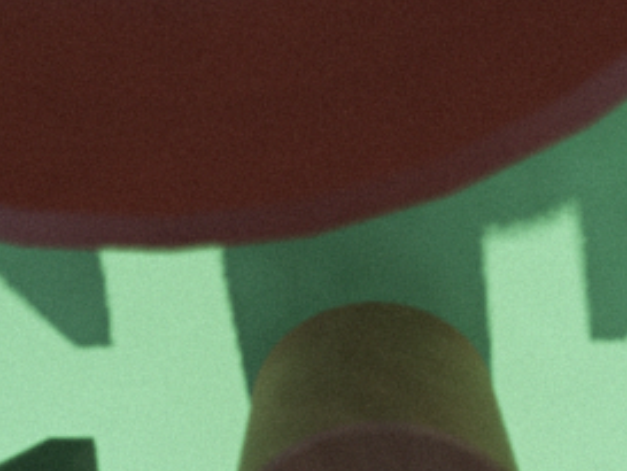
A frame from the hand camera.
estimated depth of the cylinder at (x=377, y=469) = 9.2 centimetres.
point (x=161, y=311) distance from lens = 12.4 centimetres.
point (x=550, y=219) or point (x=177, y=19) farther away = Point (x=550, y=219).
